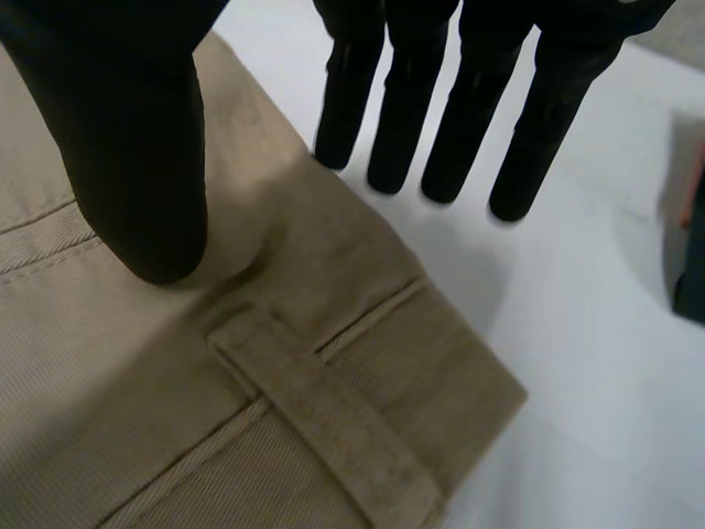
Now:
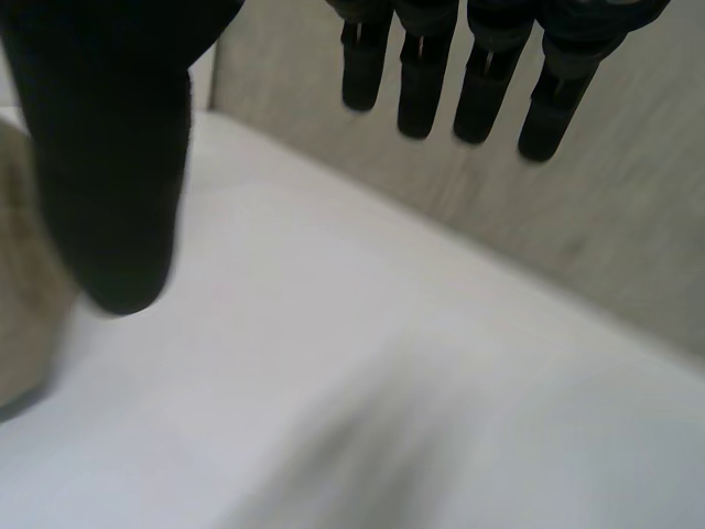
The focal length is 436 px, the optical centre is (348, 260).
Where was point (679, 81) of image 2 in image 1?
out of view
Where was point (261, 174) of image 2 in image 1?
out of view
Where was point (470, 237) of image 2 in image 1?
out of view
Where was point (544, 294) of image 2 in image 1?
out of view
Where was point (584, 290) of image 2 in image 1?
out of view
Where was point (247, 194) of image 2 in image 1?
out of view
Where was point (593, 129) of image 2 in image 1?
out of view
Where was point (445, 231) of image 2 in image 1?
out of view
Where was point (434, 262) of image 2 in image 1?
out of view
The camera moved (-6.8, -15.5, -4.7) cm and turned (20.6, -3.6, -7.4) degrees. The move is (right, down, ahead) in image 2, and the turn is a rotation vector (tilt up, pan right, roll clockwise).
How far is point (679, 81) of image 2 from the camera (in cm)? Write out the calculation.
In image 1: out of view, so can't triangulate
Estimated depth ≈ 51.4 cm
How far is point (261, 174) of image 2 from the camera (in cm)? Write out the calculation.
In image 1: out of view, so can't triangulate
Estimated depth ≈ 71.4 cm
